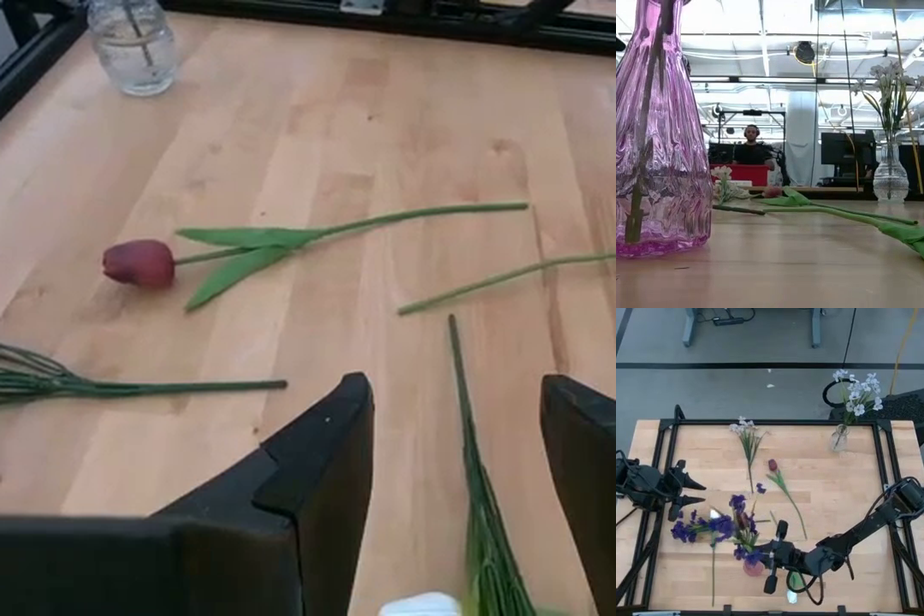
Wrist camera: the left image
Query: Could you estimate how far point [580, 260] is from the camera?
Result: 41.2 cm or so.
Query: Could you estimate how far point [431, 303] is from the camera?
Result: 39.2 cm or so.
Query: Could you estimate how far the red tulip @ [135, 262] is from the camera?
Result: 39.8 cm or so.
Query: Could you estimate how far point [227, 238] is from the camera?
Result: 44.1 cm or so.
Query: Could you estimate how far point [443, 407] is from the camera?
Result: 34.0 cm or so.
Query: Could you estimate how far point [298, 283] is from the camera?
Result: 41.2 cm or so.
